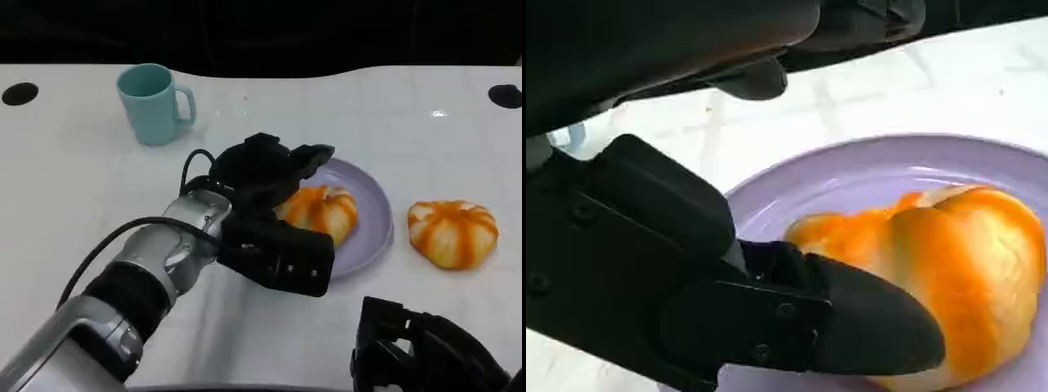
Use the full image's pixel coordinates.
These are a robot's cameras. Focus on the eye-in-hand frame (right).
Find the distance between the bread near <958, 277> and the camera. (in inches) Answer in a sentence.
That's 6.3 inches.

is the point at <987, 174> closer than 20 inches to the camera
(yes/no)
Yes

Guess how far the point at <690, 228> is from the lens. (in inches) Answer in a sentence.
It's 3.6 inches away.

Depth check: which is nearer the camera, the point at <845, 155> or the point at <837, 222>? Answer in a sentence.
The point at <837, 222> sits closer.

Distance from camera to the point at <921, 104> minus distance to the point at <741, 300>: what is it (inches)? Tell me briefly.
About 10.9 inches further away.

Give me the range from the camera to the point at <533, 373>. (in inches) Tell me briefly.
8.9 inches.

